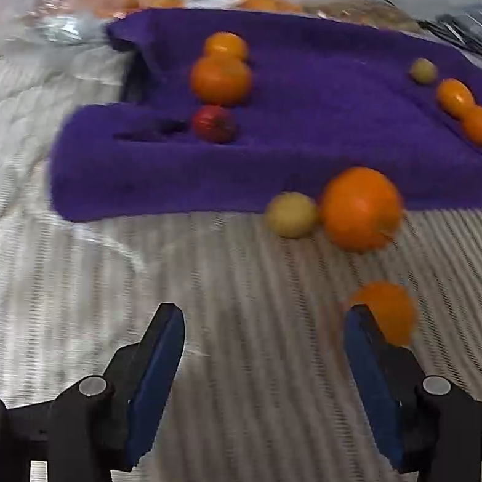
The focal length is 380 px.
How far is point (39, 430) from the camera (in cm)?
6.1
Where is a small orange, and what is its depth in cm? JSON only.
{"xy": [385, 309], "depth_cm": 14.4}
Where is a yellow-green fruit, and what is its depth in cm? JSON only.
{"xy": [292, 214], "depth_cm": 18.2}
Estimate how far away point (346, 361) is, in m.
0.15
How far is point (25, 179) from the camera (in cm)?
19.3
